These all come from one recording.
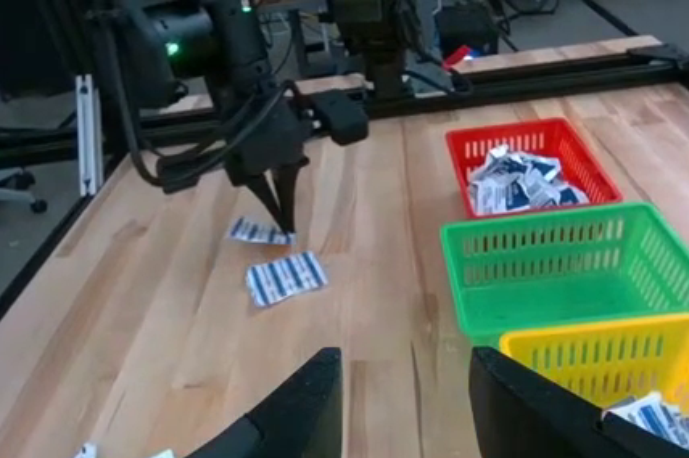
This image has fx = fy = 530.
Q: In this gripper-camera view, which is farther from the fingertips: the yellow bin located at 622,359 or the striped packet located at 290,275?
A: the striped packet
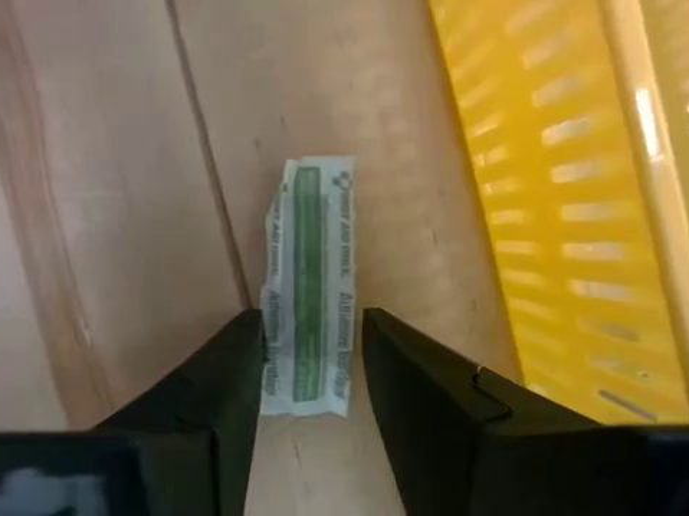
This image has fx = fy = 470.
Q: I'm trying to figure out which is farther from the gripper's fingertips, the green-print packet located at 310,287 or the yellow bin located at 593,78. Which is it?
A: the yellow bin
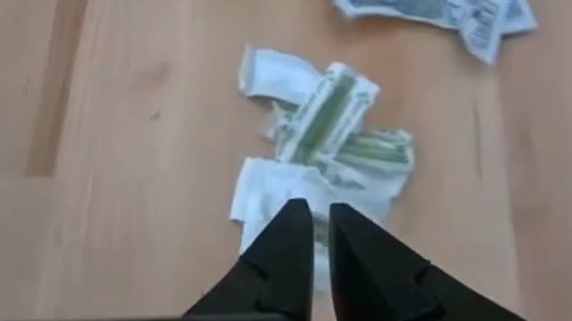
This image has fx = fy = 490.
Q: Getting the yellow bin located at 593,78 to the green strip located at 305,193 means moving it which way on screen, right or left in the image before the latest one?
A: left
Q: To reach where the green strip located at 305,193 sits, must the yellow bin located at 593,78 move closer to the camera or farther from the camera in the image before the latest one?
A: farther
